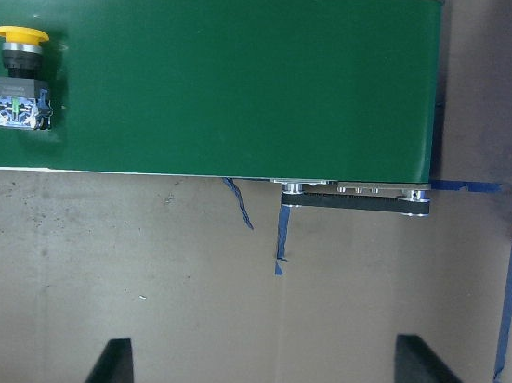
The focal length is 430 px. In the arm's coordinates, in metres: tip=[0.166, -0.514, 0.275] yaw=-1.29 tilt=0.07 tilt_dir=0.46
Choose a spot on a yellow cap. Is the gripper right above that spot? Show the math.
Yellow cap: pixel (24, 35)
Spot straight below the gripper: (245, 235)
Error right in the image ≈ -0.175 m
Error up in the image ≈ 0.177 m
Image right, in the arm's axes = (cos(yaw), sin(yaw)) = (cos(-1.29), sin(-1.29)) = (0.277, -0.961)
Image up, in the arm's axes = (-sin(yaw), cos(yaw)) = (0.961, 0.277)
Move = error right × image right + error up × image up = -0.175 × (0.277, -0.961) + 0.177 × (0.961, 0.277) = (0.122, 0.217) m
Goal = tip + move = (0.166, -0.514) + (0.122, 0.217) = (0.288, -0.297) m
Distance to move = √(0.122² + 0.217²) = 0.249 m
Lined up (within 0.02 m)? 0.249 ≥ 0.02, so no
